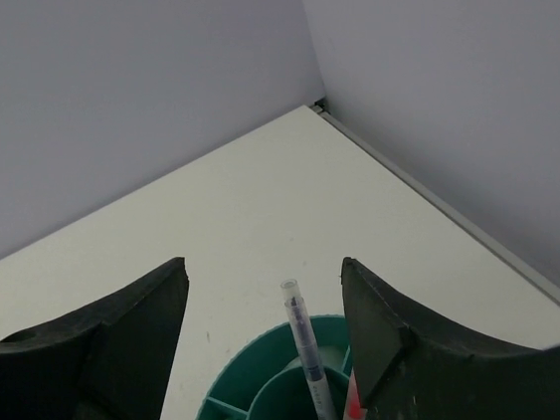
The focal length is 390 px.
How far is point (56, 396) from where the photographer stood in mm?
62

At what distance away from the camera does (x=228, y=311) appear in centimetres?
39.3

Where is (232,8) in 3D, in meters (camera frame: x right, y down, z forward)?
(-0.066, -0.276, 0.537)

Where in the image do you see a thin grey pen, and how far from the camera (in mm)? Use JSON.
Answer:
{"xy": [308, 360], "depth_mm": 189}

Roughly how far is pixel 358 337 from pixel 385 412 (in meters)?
0.030

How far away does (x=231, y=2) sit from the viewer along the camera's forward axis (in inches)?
20.96

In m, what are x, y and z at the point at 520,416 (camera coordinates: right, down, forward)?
(0.028, 0.024, 0.044)

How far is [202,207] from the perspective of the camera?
20.93 inches

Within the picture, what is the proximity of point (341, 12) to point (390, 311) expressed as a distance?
18.87 inches

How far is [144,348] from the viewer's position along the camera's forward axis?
0.102m

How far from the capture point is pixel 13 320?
48.0cm

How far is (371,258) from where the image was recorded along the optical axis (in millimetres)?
388

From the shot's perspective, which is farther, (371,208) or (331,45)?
(331,45)

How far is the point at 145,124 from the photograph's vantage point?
22.74 inches

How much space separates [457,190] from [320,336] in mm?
268

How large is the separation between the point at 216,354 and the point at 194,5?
438 millimetres

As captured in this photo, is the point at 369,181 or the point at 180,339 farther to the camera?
the point at 369,181

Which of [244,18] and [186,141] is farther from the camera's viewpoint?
[186,141]
